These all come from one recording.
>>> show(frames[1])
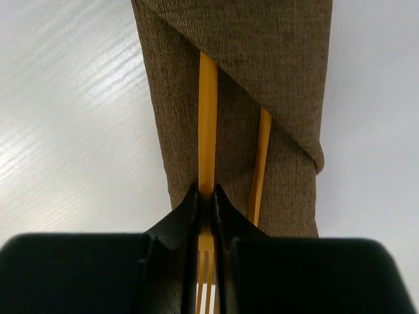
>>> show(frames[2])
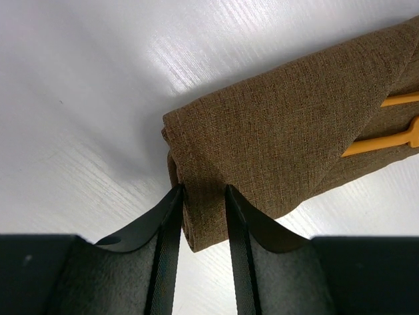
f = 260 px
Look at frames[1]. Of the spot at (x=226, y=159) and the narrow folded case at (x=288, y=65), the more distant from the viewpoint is the spot at (x=226, y=159).
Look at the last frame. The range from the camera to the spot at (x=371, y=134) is 0.170 m.
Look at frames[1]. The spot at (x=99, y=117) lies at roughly 0.151 m from the camera.
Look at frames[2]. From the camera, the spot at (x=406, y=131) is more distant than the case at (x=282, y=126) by 0.031 m.
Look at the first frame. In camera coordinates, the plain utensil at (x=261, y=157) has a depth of 0.141 m.
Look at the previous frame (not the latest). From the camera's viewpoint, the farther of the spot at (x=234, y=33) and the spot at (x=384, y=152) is the spot at (x=384, y=152).
